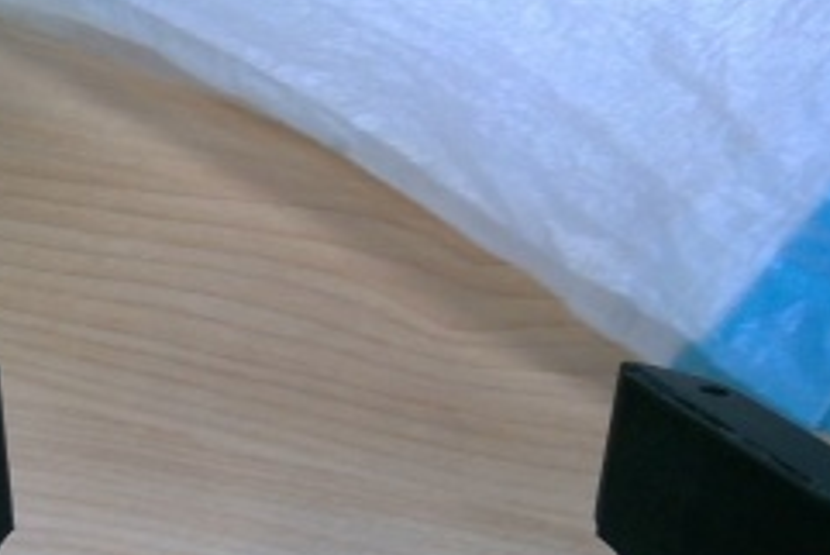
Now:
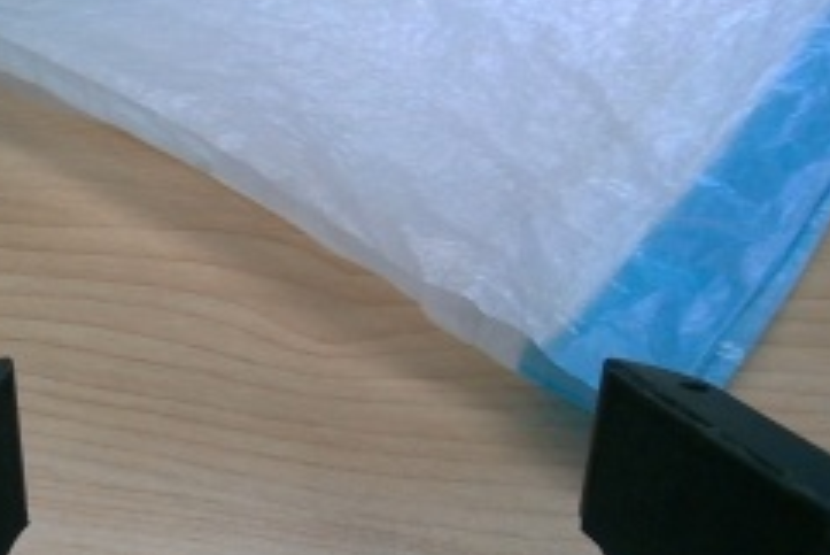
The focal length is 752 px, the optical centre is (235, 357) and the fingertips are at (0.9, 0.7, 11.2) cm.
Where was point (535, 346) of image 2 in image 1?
[694, 349]
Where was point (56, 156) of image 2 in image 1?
[164, 124]
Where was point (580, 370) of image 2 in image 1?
[739, 375]
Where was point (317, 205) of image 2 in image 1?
[461, 192]
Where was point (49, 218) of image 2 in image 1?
[163, 186]
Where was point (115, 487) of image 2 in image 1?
[254, 458]
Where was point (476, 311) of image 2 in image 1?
[632, 310]
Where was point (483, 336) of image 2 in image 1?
[634, 334]
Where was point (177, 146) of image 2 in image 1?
[310, 123]
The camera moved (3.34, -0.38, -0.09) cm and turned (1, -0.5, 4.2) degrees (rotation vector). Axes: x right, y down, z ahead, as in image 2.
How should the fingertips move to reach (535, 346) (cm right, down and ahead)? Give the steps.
In image 1: (694, 349)
Lens distortion: small
With the camera's turn undone = (694, 349) rotated by (-1, 0.5, -4.2) degrees = (702, 328)
Parallax in x = 702 − 535 = 167 px
Pixels from centre = 702 − 235 = 467 px
Depth = (focal length × move right − pixels from centre × move ahead) / parallax = (752 × 3.34 − 467 × (-0.09)) / 167 = (2511.68 − (-42.03)) / 167 = 2553.71 / 167 = 15.3 cm
Right of the camera = (x − centre x) × depth / focal length = (535 − 235) × 15.3 / 752 = 6.1 cm
Down from the camera = (y − centre y) × depth / focal length = (346 − 357) × 15.3 / 752 = -0.2 cm
Offset = (right, down, depth) − fingertips = (6.1, -0.2, 15.3) − (0.9, 0.7, 11.2) = (5.2, -0.9, 4.1) cm
Between the fingers? no
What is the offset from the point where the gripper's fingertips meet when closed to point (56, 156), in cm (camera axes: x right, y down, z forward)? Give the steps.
In image 1: (164, 124)
Lens distortion: small
With the camera's turn undone = (164, 124) rotated by (-1, 0.5, -4.2) degrees = (155, 144)
Parallax in x = 155 − 56 = 99 px
Pixels from centre = 155 − 235 = -80 px
Depth = (focal length × move right − pixels from centre × move ahead) / parallax = (752 × 3.34 − (-80) × (-0.09)) / 99 = (2511.68 − 7.2) / 99 = 2504.48 / 99 = 25.3 cm
Right of the camera = (x − centre x) × depth / focal length = (56 − 235) × 25.3 / 752 = -6.0 cm
Down from the camera = (y − centre y) × depth / focal length = (156 − 357) × 25.3 / 752 = -6.8 cm
Offset = (right, down, depth) − fingertips = (-6.0, -6.8, 25.3) − (0.9, 0.7, 11.2) = (-6.9, -7.5, 14.1) cm
Between the fingers? no
